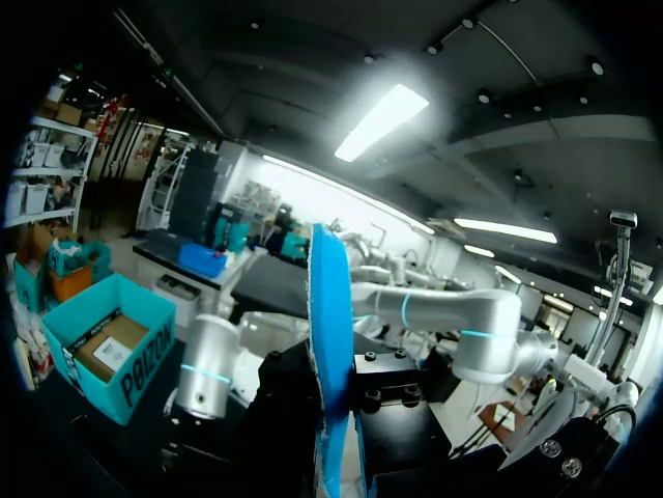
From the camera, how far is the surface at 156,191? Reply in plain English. The depth of the surface at 156,191 is 322.6 cm.
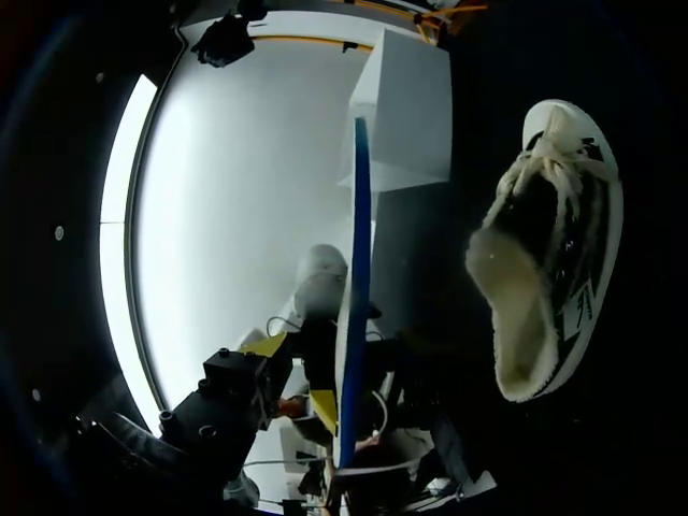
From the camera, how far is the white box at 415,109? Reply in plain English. The depth of the white box at 415,109 is 30.3 cm.
